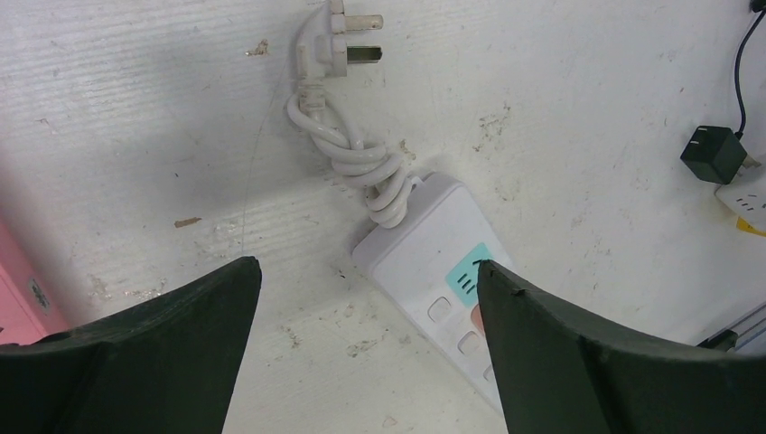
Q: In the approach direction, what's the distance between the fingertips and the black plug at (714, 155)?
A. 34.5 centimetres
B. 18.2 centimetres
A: B.
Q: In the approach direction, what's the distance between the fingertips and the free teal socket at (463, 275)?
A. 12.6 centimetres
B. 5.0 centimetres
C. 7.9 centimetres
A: B.
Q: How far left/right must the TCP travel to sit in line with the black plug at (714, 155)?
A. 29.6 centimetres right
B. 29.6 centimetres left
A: A.
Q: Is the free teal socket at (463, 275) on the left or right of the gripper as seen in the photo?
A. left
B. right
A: B.
